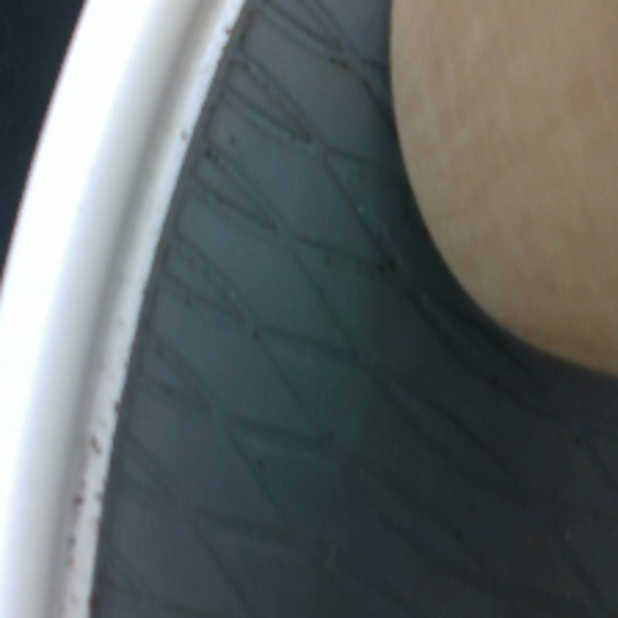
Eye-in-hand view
[request] Where along the depth axis is the surface at [155, 114], counting from the camera?
A. 19.6 cm
B. 9.1 cm
[reply] B
[request] How far is the surface at [486, 550] from where the picture was taken?
A. 2.8 cm
B. 10.5 cm
C. 5.5 cm
[reply] B
[request] What distance is the surface at [230, 186] from the camera at?
A. 19.5 cm
B. 9.7 cm
[reply] B
[request] How much distance lies between the surface at [230, 186] and the surface at [486, 550], point to point?
A. 2.6 cm
B. 5.4 cm
[reply] B
[request] how far away is the surface at [95, 525] from the camera in this shot
A. 9.8 cm
B. 22.7 cm
C. 14.9 cm
[reply] A
